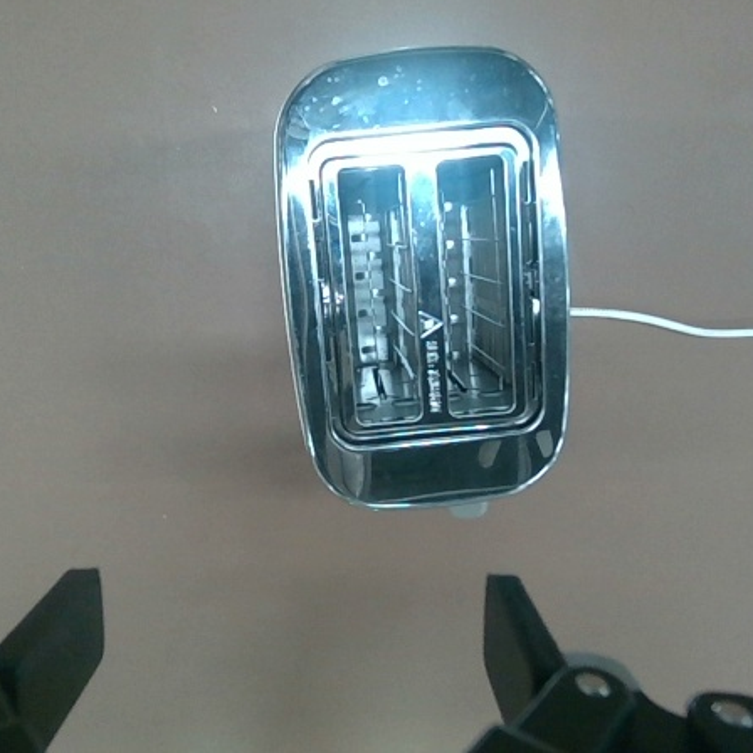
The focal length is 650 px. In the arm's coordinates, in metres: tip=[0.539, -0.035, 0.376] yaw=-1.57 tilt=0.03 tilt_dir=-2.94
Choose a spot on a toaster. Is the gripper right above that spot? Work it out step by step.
Toaster: at (421, 340)
Spot straight below the gripper: (316, 407)
Error right in the picture ≈ 0.058 m
Error up in the picture ≈ 0.037 m
Picture right, in the arm's axes = (cos(yaw), sin(yaw)) = (cos(-1.57), sin(-1.57)) = (0.001, -1.000)
Picture up, in the arm's axes = (-sin(yaw), cos(yaw)) = (1.000, 0.001)
Move = error right × picture right + error up × picture up = 0.058 × (0.001, -1.000) + 0.037 × (1.000, 0.001) = (0.037, -0.058) m
Target = tip + move = (0.539, -0.035) + (0.037, -0.058) = (0.576, -0.093) m
Length of the move = √(0.037² + (-0.058)²) = 0.069 m
Lined up (within 0.02 m)? 0.069 ≥ 0.02, so no
